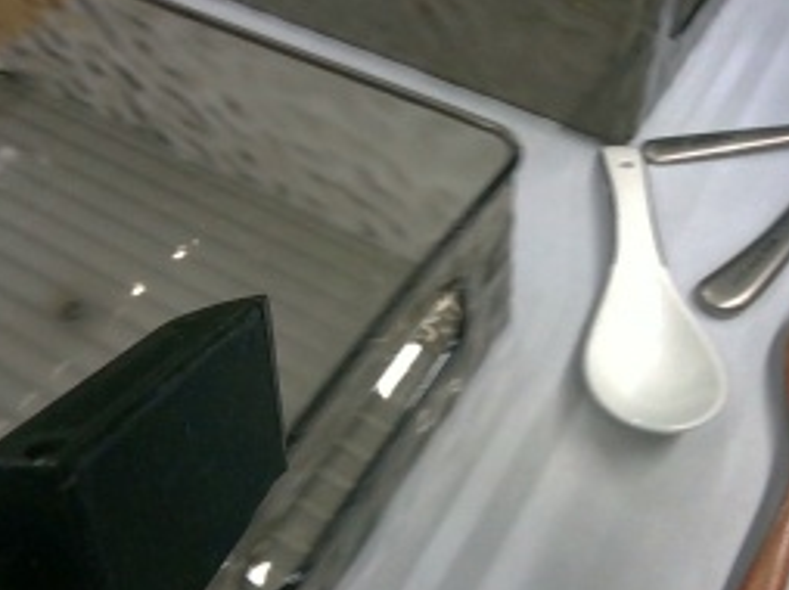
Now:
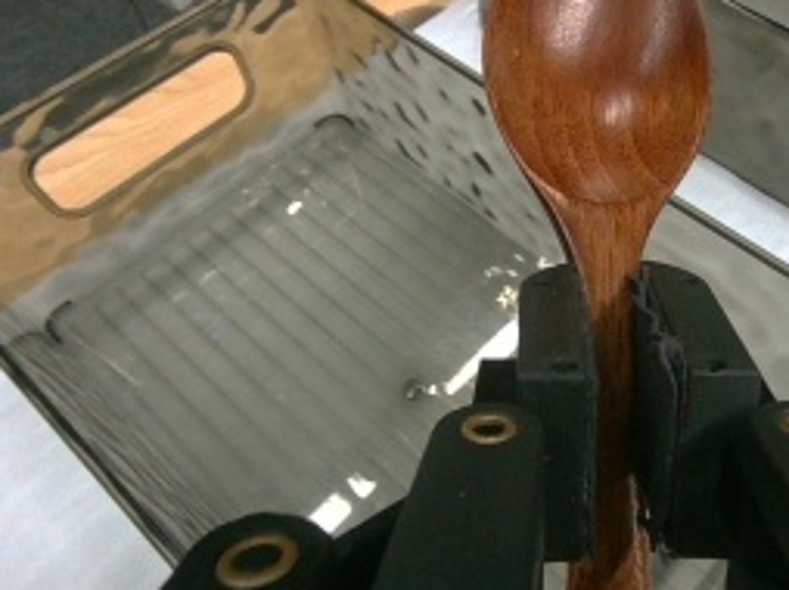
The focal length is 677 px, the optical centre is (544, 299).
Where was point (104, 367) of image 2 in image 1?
out of view
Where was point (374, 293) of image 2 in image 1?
[34, 230]
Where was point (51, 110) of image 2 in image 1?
out of view
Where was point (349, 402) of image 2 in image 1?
out of view
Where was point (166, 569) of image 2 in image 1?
out of view
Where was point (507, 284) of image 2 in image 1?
[184, 200]
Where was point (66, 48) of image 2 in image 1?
out of view
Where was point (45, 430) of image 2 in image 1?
out of view
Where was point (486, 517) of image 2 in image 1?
on the gripper
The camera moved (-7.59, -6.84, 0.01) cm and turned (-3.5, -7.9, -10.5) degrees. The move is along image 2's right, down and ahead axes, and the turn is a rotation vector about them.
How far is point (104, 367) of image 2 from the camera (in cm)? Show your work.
Same point in image 1: out of view, so can't triangulate
Depth ≈ 24.6 cm
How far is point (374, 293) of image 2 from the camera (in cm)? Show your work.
Same point in image 1: (34, 230)
Lens distortion: small
Without the rotation = (34, 230) rotated by (3.5, 7.9, 10.5) degrees = (185, 119)
Shift in x = 185 - 374 = -189 px
Pixels from centre = 185 - 544 = -359 px
Depth = (focal length * move right - pixels from centre * move ahead) / shift = (677 * (-7.59) - (-359) * 0.01) / (-189) = (-5138.43 - (-3.59)) / (-189) = -5134.84 / (-189) = 27.2 cm
